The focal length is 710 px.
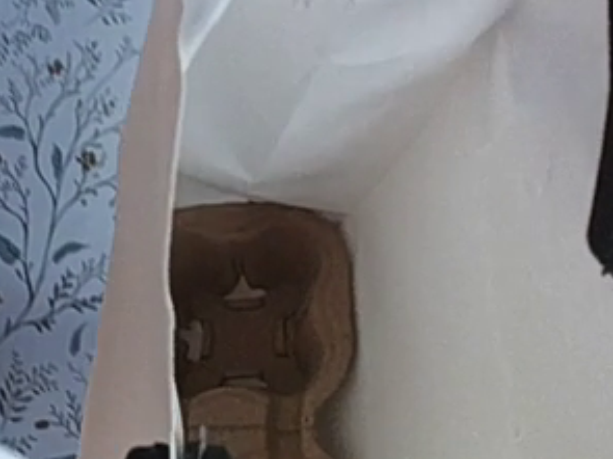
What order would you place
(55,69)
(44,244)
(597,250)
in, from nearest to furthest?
1. (597,250)
2. (44,244)
3. (55,69)

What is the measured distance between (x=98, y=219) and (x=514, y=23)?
1.174ft

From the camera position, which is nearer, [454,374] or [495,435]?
[495,435]

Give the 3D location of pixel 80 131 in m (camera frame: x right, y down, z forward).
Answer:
(-0.170, -0.072, 0.511)

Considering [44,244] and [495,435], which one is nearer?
[495,435]

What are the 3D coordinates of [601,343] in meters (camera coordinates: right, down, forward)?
(0.066, 0.027, 0.149)

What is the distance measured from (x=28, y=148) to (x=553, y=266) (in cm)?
42.8

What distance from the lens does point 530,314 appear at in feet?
0.576

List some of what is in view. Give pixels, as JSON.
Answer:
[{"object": "cardboard cup carrier", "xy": [262, 325]}]

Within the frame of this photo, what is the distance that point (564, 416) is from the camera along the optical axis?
0.517ft

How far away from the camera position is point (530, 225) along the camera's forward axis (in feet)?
0.598

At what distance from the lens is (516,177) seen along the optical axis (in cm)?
19.0

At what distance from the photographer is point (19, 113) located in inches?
19.95

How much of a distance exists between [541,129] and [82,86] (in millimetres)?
427

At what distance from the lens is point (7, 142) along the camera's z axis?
495 mm

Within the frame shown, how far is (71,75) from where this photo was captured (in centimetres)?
52.8

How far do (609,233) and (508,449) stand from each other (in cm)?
6.7

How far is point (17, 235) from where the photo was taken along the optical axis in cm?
46.8
